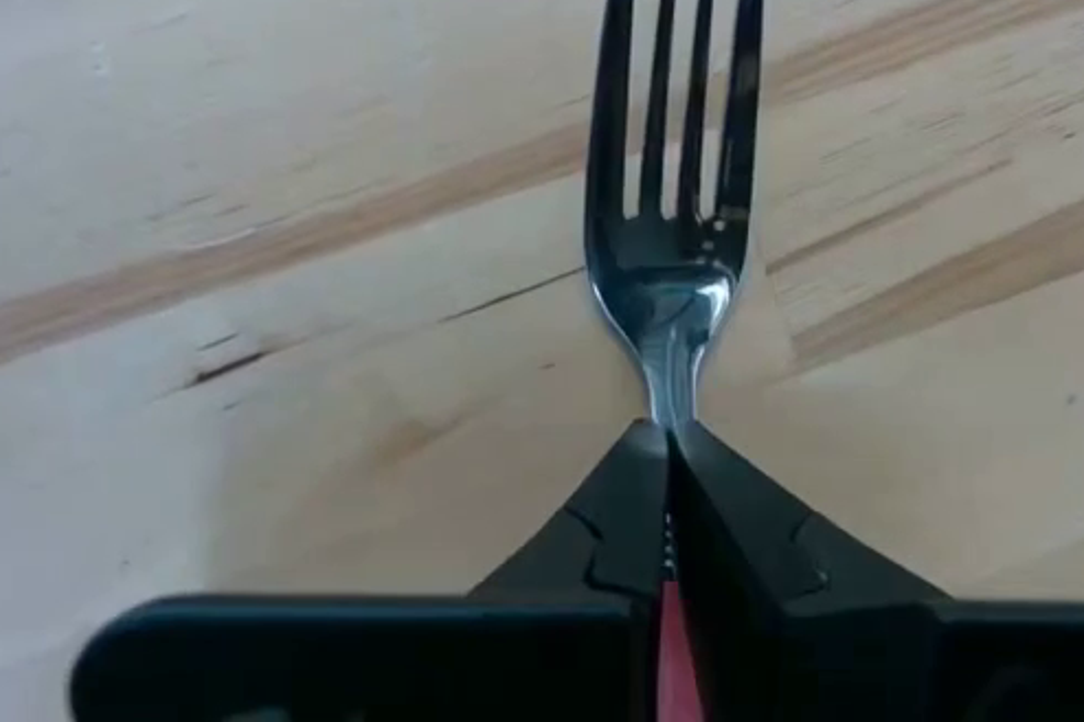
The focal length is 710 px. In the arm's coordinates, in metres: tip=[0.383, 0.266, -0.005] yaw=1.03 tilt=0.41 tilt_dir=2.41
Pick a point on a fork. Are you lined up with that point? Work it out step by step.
Fork: pixel (663, 262)
Where the gripper would land: (678, 457)
Offset right in the image ≈ -0.004 m
Offset up in the image ≈ 0.029 m
Image right, in the arm's axes = (cos(yaw), sin(yaw)) = (cos(1.03), sin(1.03)) = (0.515, 0.857)
Image up, in the arm's axes = (-sin(yaw), cos(yaw)) = (-0.857, 0.515)
Move = offset right × image right + offset up × image up = -0.004 × (0.515, 0.857) + 0.029 × (-0.857, 0.515) = (-0.027, 0.012) m
New position = tip + move = (0.383, 0.266) + (-0.027, 0.012) = (0.356, 0.278) m
Distance to move = √((-0.027)² + 0.012²) = 0.030 m
Lined up (within 0.02 m)? 0.030 ≥ 0.02, so no
